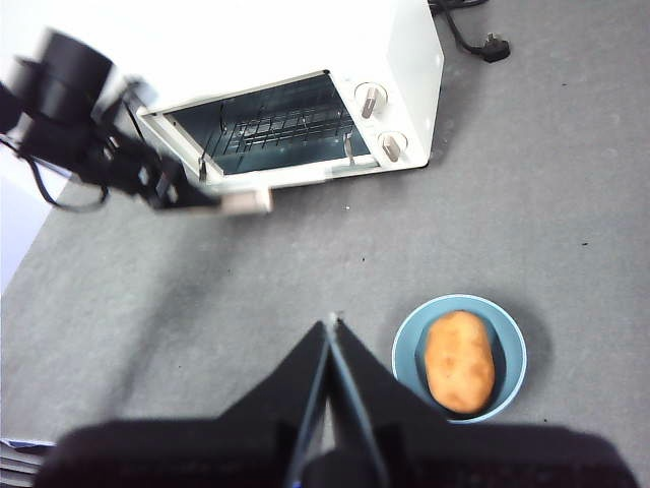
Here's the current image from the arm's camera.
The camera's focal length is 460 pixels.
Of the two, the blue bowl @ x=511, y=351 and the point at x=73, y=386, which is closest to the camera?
The blue bowl @ x=511, y=351
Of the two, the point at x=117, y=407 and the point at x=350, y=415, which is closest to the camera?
The point at x=350, y=415
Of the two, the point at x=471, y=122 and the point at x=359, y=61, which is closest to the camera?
The point at x=359, y=61
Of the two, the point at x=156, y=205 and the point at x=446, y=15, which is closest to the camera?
The point at x=156, y=205
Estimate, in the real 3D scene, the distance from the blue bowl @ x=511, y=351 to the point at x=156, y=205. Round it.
40 centimeters
